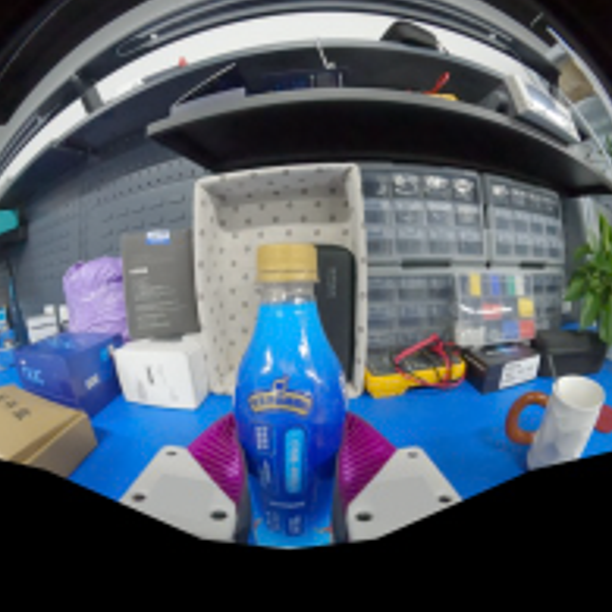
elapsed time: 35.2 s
(1) How far away from the viewer does the blue tabletop at <127, 428> sit? A rough figure will do. Answer in a sentence.
Solution: Along the camera's viewing axis, the blue tabletop at <127, 428> is 297 mm out.
(2) What is the direct line distance between the pegboard at <164, 199> and the blue tabletop at <127, 428>? A rough figure will do. Answer in a sentence.
Solution: The pegboard at <164, 199> and the blue tabletop at <127, 428> are 572 mm apart.
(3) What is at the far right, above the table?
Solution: A green leafy plant
(4) Next, the distance between the point at <199, 503> and the point at <409, 290>. A rough figure will do. Answer in a sentence.
Solution: The point at <409, 290> lies at a distance from the point at <199, 503> of about 465 mm.
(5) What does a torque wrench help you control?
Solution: How tightly a bolt is turned
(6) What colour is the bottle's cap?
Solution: The bottle's cap is gold.
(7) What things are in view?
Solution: There is a bottle, a mug, several boxes, a fabric bin, clear drawers, shelves, a plant and a purple bag on or around a table.
(8) Less than 1000 mm from the camera: is that where the pegboard at <164, 199> is? Answer yes or no.
Solution: Yes.
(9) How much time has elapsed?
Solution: 35.2 s
